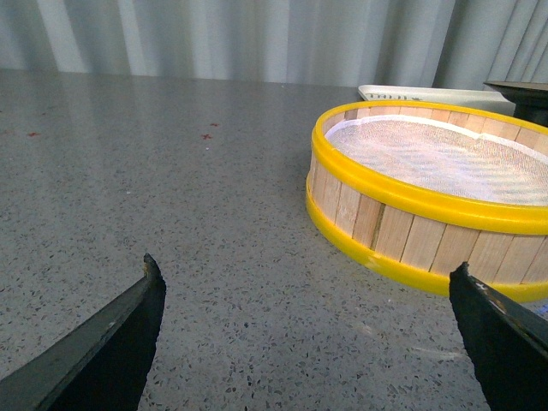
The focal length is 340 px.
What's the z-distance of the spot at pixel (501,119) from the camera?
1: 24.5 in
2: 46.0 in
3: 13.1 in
3
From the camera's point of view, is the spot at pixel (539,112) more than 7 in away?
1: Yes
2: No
1
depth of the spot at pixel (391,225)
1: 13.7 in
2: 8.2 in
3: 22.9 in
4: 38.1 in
2
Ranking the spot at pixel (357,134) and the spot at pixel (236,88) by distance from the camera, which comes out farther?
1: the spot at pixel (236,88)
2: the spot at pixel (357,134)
1
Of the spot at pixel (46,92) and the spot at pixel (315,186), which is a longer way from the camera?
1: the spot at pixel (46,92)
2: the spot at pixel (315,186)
1
